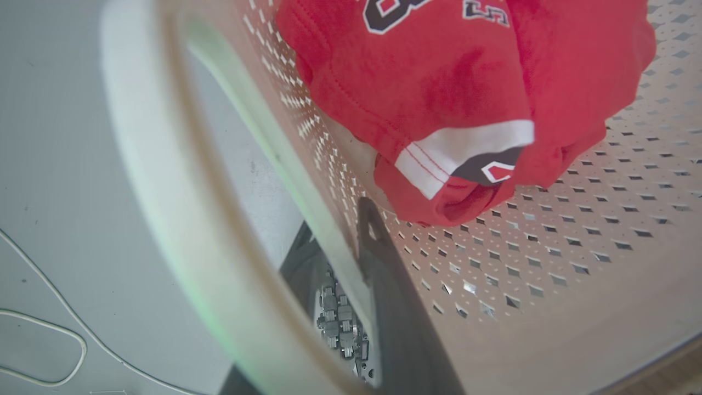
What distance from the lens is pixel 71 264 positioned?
48.3 cm

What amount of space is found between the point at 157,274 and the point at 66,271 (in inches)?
6.60

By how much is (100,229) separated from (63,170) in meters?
0.115

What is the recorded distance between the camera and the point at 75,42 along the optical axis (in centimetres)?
38.0

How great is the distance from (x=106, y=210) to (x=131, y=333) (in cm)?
28.0

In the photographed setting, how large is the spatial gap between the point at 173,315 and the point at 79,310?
18.5 cm

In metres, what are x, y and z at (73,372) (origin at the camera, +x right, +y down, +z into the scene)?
(-0.632, 0.418, 0.563)

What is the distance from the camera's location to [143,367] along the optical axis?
22.75 inches

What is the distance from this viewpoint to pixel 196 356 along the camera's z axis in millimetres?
585

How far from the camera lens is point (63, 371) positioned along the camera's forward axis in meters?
0.559

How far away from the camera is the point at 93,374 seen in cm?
57.3

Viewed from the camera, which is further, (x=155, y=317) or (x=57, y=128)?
(x=155, y=317)

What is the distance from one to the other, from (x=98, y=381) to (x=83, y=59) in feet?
2.285

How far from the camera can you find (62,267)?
48.2 centimetres

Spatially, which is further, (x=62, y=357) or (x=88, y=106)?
(x=62, y=357)

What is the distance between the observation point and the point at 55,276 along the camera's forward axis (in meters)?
0.485

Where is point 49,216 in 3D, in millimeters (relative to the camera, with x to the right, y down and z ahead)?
(-535, 50, 450)

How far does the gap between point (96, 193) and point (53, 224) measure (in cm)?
10.7

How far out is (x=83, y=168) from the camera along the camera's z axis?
43.6 cm

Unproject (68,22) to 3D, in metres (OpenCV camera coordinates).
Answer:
(-0.421, -0.248, 0.371)
